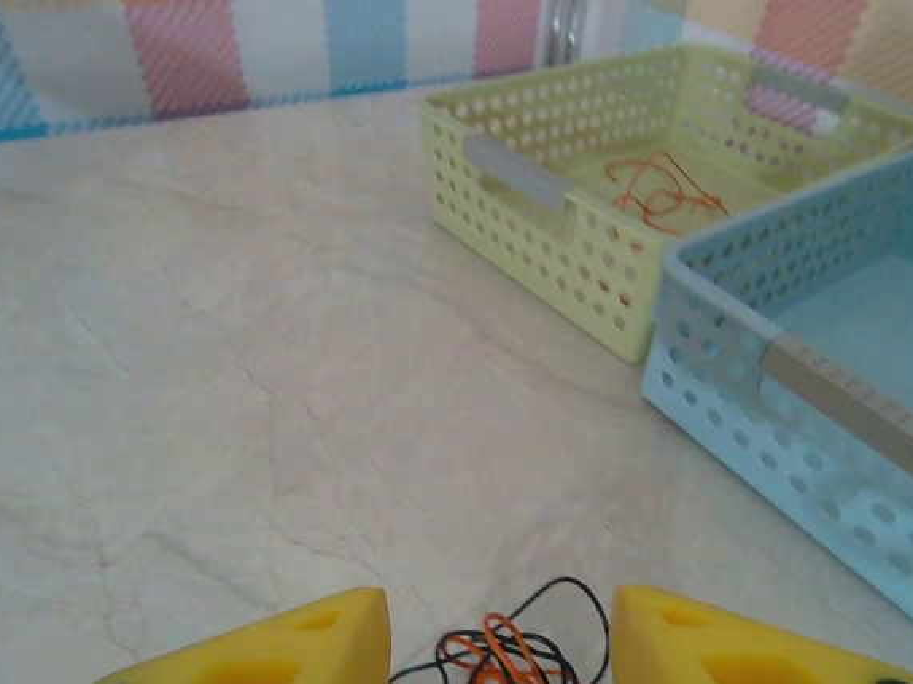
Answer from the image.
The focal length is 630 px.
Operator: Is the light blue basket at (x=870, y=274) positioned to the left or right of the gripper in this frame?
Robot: right
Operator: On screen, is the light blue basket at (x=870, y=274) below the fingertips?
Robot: no
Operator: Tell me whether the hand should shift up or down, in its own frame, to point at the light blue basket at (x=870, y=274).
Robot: down
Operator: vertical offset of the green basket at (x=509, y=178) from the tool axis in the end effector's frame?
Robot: up by 2.4 cm
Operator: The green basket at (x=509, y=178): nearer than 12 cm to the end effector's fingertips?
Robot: no
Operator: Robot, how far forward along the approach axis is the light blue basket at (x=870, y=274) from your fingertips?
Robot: approximately 34.2 cm
